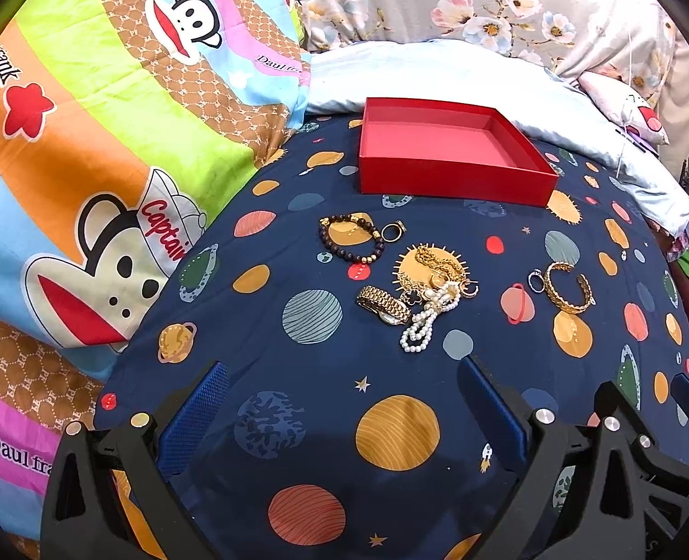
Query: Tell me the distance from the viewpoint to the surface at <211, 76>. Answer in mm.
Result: 336 mm
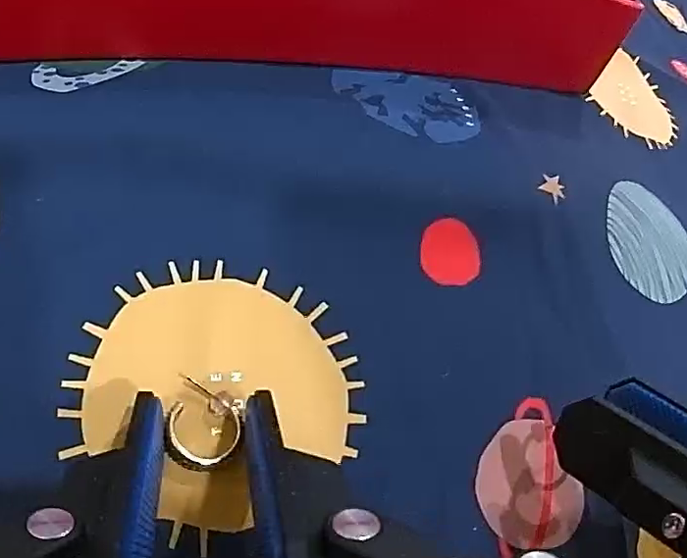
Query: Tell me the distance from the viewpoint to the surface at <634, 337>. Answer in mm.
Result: 179 mm
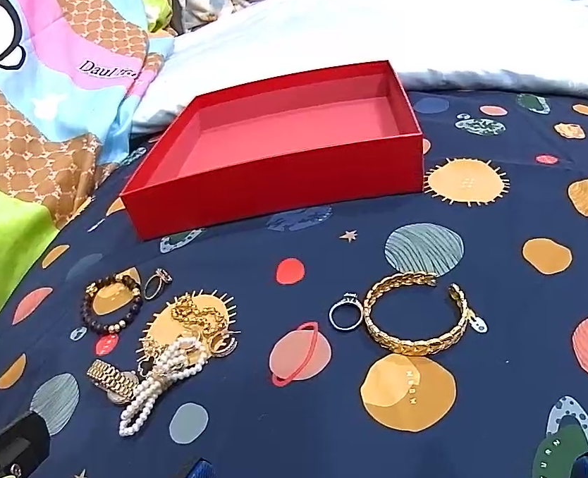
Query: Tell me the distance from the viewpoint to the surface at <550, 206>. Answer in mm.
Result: 286 mm
